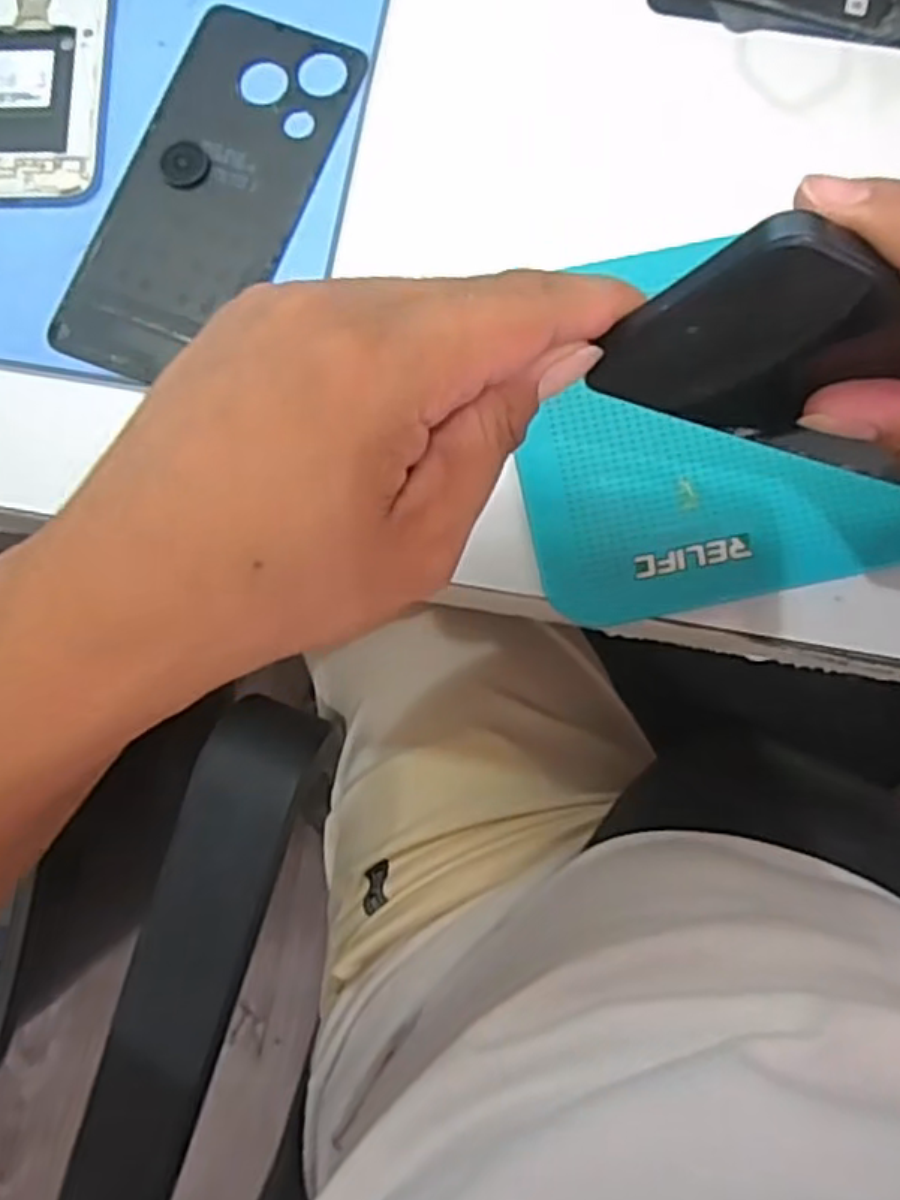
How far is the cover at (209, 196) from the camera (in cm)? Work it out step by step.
Edge pixels: (297, 27), (124, 378)
Physical size ≈ 15.5 cm
Apparent size = sqrt((297 - 124)^2 + (378 - 27)^2) = 391 px
Focal length ≈ 890 px
Distance = focal length * physical size / apparent size = 890 * 15.5 / 391 = 35.3 cm
